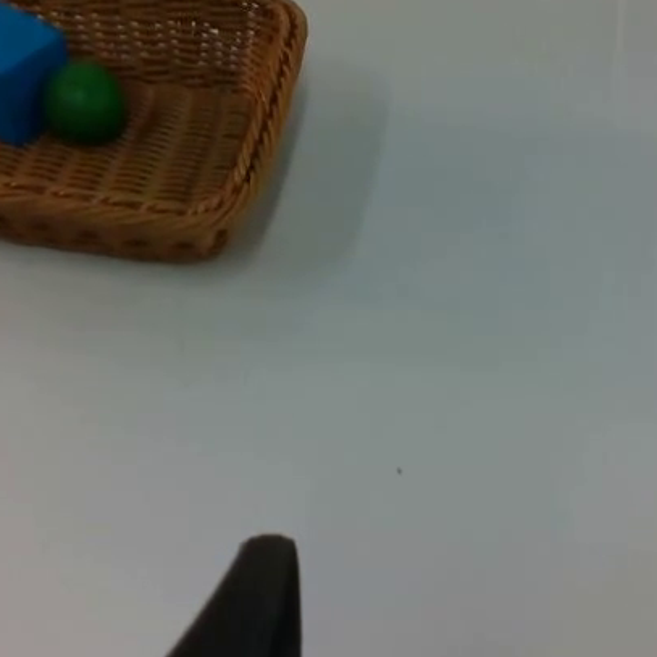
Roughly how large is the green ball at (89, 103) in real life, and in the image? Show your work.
Real span ≈ 4.4 cm
Opposite edges: (44, 103), (125, 103)
Span in the image = 125 − 44 = 81 px
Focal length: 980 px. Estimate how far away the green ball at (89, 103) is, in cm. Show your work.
Depth = focal length × real span ÷ span in the image = 980 × 4.4 ÷ 81 = 53.2 cm
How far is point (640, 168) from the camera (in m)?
0.589
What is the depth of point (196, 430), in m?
0.459
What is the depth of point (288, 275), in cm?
52.6
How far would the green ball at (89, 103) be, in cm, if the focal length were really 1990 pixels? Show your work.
Depth = focal length × real span ÷ span in the image = 1990 × 4.4 ÷ 81 = 108.1 cm
